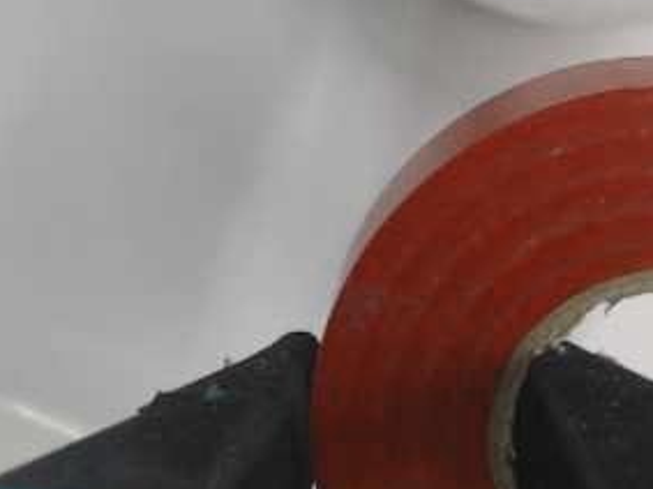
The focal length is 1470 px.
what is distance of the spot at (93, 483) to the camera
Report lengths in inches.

3.9

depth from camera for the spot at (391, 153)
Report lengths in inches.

8.4

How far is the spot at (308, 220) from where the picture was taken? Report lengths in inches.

8.6

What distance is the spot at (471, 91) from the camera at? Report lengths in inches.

8.4

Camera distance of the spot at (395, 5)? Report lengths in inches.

8.3

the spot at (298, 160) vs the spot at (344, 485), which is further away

spot at (298, 160)

